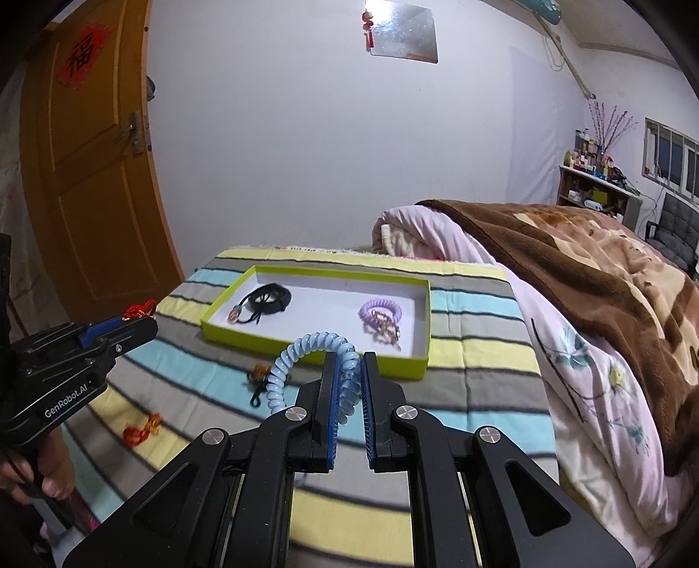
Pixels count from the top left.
**Question:** How long would a straight line from the spot at (497, 106) to the spot at (139, 289) be?
Options: 834cm | 1601cm | 226cm | 435cm
**Answer:** 226cm

**Question:** How long would a straight line from the spot at (154, 276) to the spot at (392, 69) be?
Options: 77cm | 20cm | 152cm | 39cm
**Answer:** 152cm

**Question:** How long would a straight line from the spot at (156, 439) to the spot at (297, 321) be?
Options: 23cm | 14cm | 39cm | 8cm
**Answer:** 23cm

